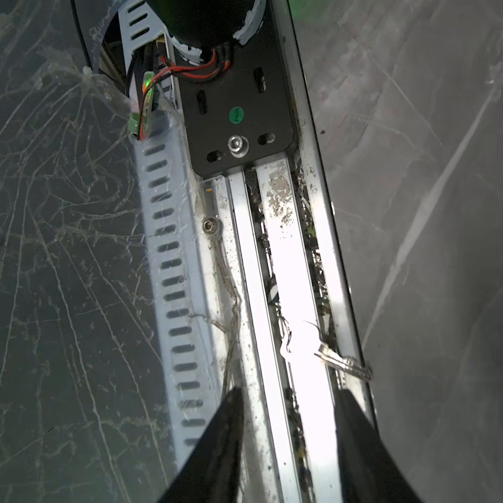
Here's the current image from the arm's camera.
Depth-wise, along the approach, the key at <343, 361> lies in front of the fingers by 0.05 m.
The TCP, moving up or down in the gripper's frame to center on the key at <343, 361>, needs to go 0.04 m down.
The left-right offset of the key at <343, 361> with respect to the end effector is 0.03 m right.
